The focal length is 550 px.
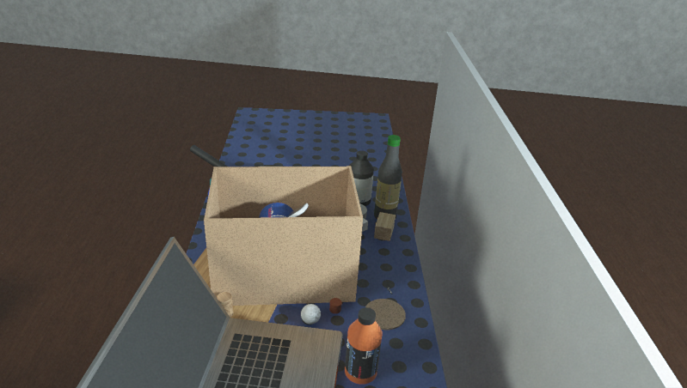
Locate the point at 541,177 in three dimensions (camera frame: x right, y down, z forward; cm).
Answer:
(38.0, -3.2, 105.5)

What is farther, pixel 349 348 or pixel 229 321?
pixel 229 321

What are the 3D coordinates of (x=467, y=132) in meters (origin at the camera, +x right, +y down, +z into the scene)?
(0.352, -0.175, 1.558)

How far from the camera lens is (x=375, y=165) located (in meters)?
1.69

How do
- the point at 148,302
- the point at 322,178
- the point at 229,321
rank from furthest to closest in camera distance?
the point at 322,178 > the point at 229,321 > the point at 148,302

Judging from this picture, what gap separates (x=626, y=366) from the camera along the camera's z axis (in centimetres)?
72.8

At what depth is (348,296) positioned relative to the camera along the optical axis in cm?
116.3

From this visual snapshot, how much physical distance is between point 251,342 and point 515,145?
67.9cm

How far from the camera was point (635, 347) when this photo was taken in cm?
70.9

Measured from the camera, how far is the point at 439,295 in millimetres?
1828

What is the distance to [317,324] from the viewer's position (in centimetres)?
111.2

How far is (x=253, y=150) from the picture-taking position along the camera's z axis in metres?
1.72

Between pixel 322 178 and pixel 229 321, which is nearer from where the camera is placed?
pixel 229 321

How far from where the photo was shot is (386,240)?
53.69 inches

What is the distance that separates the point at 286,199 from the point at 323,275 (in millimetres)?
217

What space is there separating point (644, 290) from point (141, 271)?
2283 mm

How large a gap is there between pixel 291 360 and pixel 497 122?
0.72 meters

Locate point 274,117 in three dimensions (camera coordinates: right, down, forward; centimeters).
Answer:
(-24.4, -27.3, 194.0)

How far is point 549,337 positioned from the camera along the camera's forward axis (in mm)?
966

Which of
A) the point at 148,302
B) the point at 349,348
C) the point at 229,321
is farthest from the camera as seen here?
the point at 229,321

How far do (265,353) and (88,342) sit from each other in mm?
1371

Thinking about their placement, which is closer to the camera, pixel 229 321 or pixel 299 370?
pixel 299 370

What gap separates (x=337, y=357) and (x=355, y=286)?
0.17 m
